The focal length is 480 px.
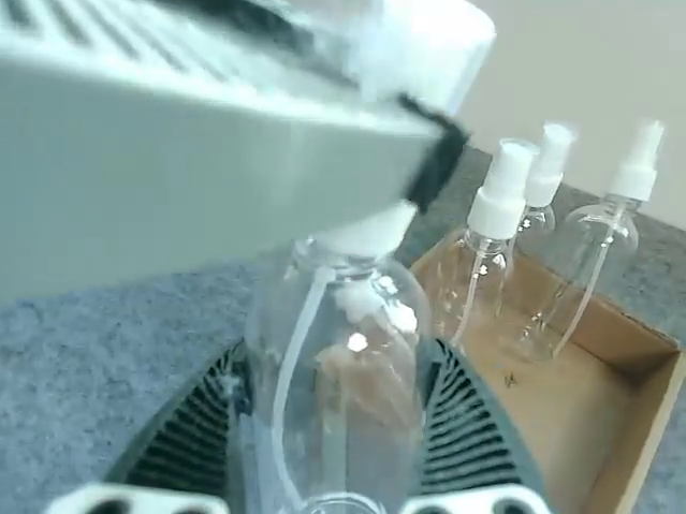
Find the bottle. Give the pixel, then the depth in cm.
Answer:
(337, 342), 10.2 cm

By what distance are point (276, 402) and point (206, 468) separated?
2.6cm

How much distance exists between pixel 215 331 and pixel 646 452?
0.782 ft

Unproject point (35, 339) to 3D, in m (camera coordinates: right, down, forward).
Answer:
(-0.176, 0.047, 0.282)

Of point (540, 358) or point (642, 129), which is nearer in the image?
point (642, 129)

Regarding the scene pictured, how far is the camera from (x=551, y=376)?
29.7 centimetres

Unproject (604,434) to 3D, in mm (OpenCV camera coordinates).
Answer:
(149, 101, 273)

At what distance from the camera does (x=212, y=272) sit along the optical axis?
0.330 meters

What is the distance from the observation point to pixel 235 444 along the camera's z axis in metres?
0.089

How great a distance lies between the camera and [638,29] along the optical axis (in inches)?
14.15

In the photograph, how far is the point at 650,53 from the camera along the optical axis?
1.193 ft

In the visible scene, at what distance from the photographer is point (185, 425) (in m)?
0.090

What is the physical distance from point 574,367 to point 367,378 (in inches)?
9.66

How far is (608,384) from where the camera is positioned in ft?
0.971

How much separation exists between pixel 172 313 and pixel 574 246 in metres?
0.243

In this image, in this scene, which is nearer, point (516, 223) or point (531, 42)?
point (516, 223)

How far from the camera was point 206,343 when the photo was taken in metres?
0.291

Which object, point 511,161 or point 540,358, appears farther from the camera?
point 540,358
